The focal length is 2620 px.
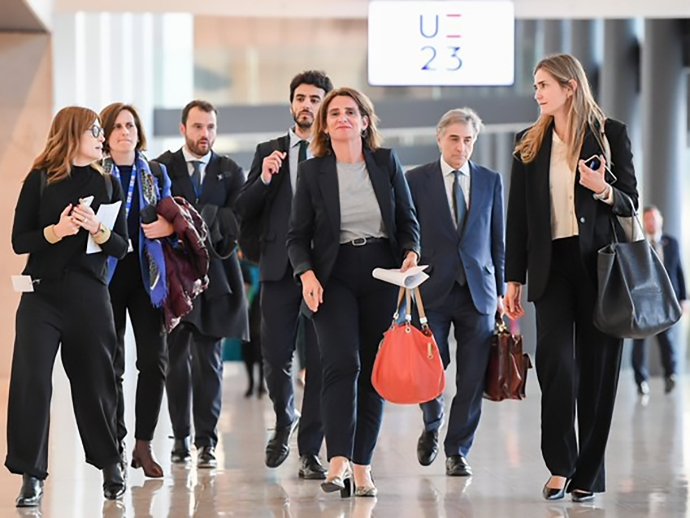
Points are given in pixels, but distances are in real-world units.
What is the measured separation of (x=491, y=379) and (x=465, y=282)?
54 cm

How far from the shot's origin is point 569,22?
36812 mm

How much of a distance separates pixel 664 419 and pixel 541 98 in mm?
7737

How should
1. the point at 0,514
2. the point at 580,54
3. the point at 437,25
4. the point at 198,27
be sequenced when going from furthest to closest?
the point at 198,27 > the point at 580,54 > the point at 437,25 > the point at 0,514

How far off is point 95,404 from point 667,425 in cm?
721

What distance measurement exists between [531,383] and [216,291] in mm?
12332

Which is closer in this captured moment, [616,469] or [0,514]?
[0,514]

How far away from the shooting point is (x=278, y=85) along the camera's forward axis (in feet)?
175

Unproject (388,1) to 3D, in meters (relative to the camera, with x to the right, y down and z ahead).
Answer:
(0.32, -1.92, 19.55)

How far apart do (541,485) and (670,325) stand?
1438mm

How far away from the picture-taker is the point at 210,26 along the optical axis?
1922 inches

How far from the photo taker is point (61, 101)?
24.3 meters

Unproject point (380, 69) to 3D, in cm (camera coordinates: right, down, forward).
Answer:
(27, -141, 1952)

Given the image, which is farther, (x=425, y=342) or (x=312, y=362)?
(x=312, y=362)

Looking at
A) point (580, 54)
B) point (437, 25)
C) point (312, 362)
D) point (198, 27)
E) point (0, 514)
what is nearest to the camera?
point (0, 514)

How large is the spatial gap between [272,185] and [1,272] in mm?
8441

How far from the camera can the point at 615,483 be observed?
12.1 meters

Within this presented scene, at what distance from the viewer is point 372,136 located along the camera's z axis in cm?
1159

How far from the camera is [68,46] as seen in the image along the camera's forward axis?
2520 cm

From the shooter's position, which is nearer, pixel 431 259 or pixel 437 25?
pixel 431 259

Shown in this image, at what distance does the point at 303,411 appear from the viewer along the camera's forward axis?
1299 centimetres

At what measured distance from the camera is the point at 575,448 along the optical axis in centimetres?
1111

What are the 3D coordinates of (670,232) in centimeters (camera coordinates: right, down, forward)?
(361, -30, 2909)
